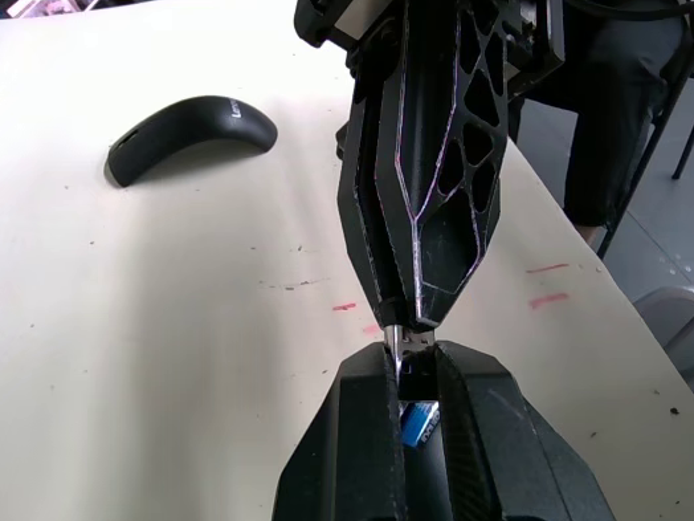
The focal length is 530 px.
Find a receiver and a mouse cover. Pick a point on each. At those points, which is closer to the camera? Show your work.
Receiver: at (394, 344), depth ≈ 9.5 cm
Mouse cover: at (192, 126), depth ≈ 33.7 cm
Depths: 9.5 < 33.7
Answer: receiver
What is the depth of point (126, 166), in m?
0.34
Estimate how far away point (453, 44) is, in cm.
10.9
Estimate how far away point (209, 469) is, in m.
0.21
